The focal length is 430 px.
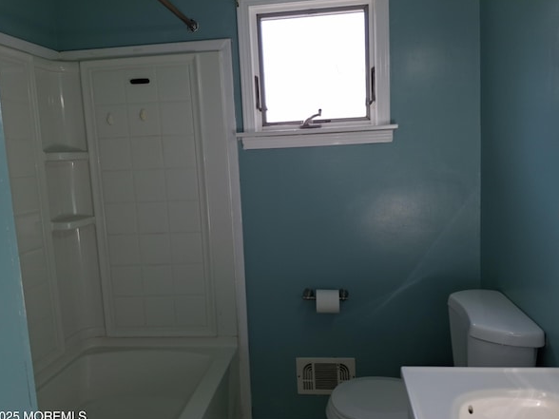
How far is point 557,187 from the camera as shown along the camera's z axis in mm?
1308

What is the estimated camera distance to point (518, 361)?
4.78 feet

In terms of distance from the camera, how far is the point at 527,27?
1487 mm

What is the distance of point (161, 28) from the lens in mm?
2202

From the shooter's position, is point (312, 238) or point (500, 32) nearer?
point (500, 32)

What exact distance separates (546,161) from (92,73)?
213 centimetres

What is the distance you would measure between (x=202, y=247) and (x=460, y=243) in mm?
1320

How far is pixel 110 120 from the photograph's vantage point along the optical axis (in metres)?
2.29

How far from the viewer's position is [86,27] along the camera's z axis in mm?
2260

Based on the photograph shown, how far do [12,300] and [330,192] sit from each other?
1715mm

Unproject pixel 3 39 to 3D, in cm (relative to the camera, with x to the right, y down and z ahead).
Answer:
(-121, -74, 190)

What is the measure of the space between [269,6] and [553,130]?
143 cm

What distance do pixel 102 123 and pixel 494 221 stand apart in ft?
6.57

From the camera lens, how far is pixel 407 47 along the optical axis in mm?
2060

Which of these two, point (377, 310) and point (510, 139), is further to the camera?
point (377, 310)

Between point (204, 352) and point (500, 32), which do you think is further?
point (204, 352)

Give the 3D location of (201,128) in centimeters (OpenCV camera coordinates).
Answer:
(-40, -42, 223)

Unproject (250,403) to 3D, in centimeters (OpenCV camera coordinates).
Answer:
(-16, 106, 236)

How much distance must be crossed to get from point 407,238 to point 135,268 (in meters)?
1.46

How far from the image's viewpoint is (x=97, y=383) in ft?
7.65

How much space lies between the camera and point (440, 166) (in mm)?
2097
